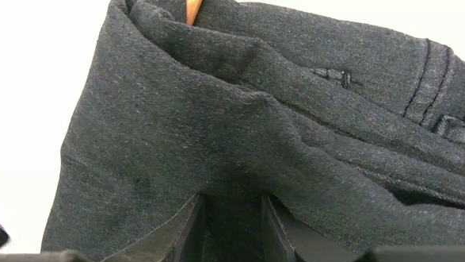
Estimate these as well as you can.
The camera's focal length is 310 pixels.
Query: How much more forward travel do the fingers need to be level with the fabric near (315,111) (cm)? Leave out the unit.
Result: 3.6
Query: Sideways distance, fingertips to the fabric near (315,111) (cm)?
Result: right: 4.2
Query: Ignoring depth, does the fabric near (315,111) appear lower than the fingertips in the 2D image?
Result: no
